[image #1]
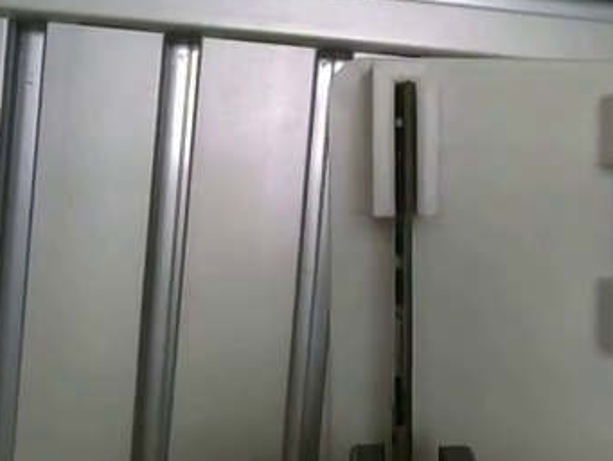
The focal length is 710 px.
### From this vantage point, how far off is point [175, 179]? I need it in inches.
7.4

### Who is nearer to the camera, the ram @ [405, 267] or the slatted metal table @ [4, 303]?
ram

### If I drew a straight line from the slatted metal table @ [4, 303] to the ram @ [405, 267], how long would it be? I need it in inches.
4.2

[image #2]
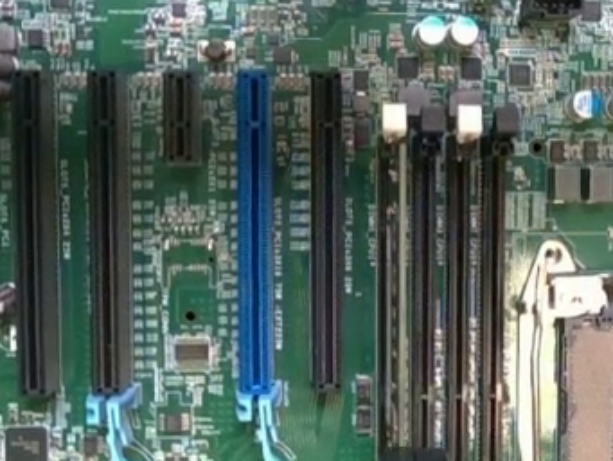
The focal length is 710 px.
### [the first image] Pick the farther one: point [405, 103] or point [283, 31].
point [283, 31]

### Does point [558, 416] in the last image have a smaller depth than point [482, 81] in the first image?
No.

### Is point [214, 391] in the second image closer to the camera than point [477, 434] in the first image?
No.

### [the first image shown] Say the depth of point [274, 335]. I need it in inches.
7.5

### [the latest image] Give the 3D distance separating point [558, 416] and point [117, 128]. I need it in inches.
6.1

